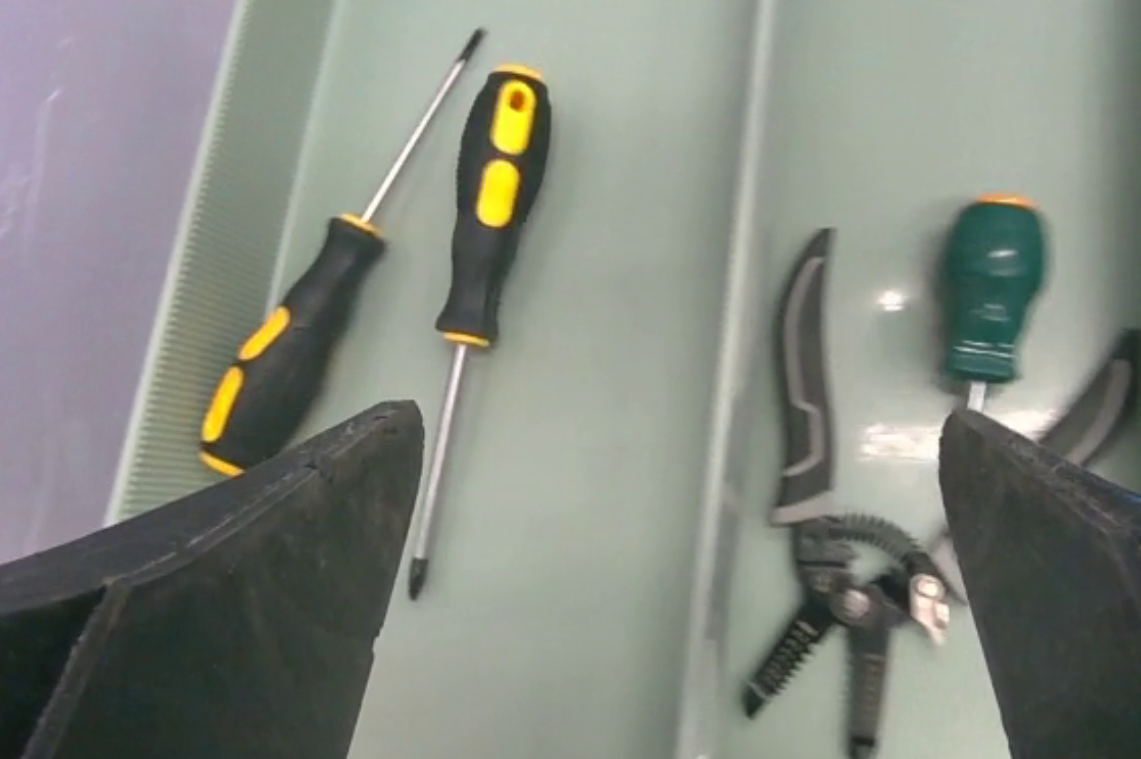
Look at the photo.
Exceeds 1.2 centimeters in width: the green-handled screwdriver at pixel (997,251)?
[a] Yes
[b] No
a

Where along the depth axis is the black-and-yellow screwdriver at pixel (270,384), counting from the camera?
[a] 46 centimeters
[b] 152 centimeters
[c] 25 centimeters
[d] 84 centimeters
c

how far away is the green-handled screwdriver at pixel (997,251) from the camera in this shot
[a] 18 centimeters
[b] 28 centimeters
b

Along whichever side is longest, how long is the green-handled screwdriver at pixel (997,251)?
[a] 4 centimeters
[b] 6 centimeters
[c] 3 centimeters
b

